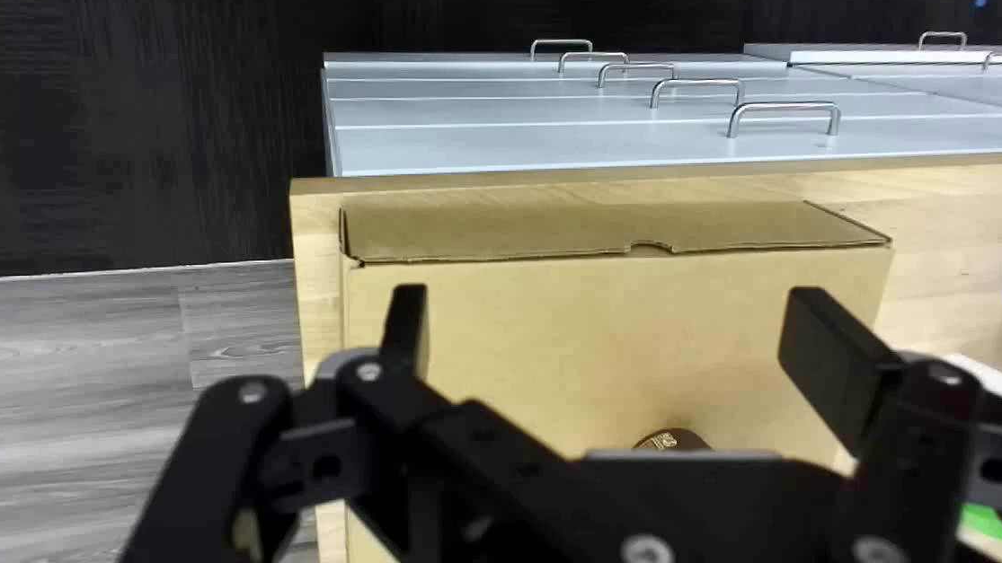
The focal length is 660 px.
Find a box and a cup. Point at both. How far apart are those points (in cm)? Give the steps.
Box: at (570, 321), depth: about 35.1 cm
Cup: at (674, 438), depth: about 38.4 cm
Offset across the image: about 9.7 cm
Depth offset = 38.4 - 35.1 = 3.3 cm
Distance = sqrt(offset across the image^2 + depth offset^2) = sqrt(9.7^2 + 3.3^2) = 10.2 cm
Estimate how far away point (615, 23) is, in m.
1.273
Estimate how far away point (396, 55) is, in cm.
110.6
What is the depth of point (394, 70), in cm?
92.6
